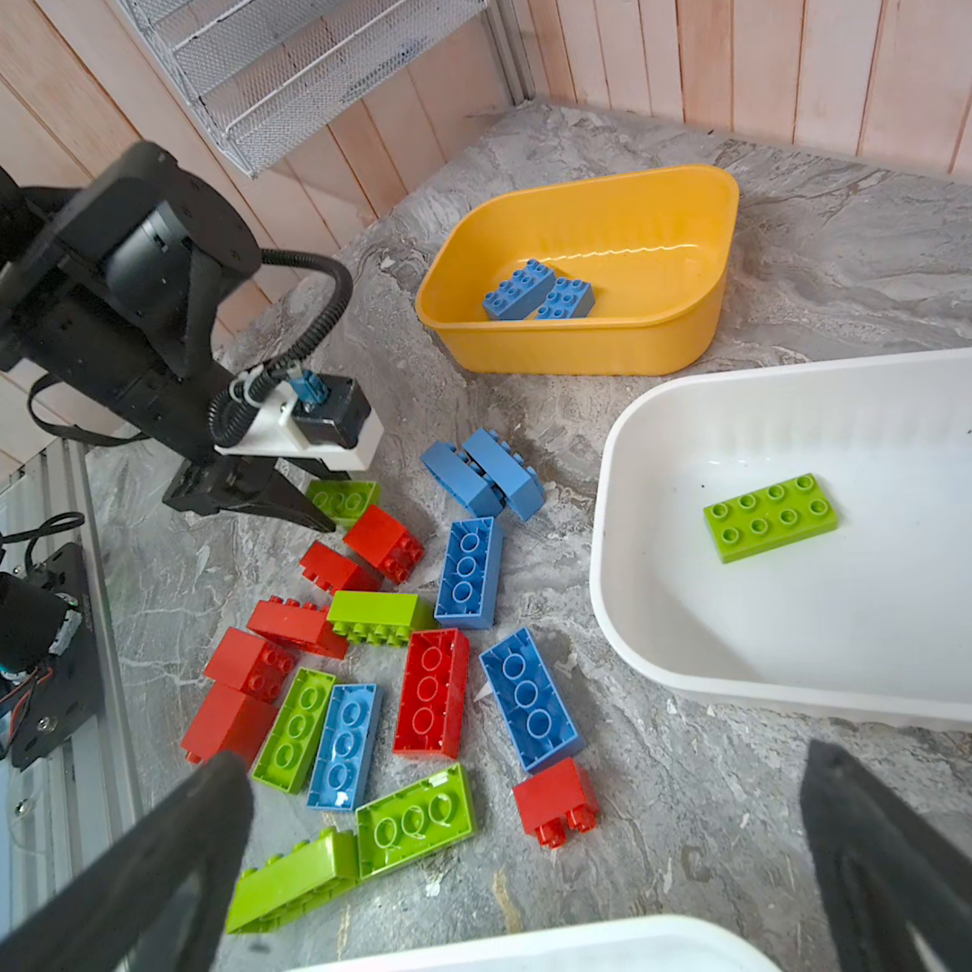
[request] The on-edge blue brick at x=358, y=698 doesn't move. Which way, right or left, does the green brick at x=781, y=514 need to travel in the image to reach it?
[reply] left
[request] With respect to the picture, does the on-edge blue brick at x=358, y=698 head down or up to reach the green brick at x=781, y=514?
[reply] up
